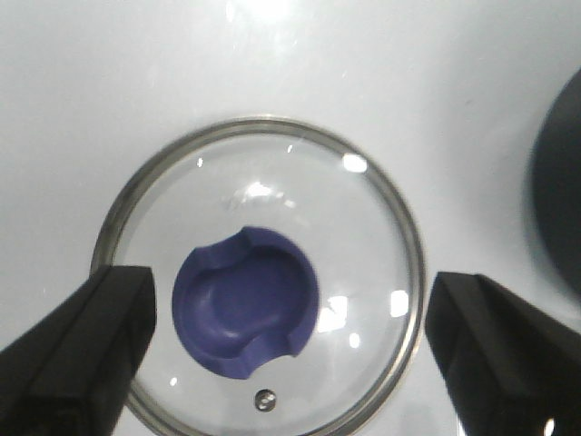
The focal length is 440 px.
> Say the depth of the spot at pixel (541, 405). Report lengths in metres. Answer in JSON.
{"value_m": 0.070}
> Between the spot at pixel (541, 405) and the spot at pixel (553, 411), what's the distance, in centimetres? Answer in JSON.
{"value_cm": 0.2}
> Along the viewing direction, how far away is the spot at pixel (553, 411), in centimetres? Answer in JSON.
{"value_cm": 6.9}
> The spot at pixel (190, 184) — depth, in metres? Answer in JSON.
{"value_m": 0.247}
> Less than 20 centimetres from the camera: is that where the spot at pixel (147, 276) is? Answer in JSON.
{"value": true}
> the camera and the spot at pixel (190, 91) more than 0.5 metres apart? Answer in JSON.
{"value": false}
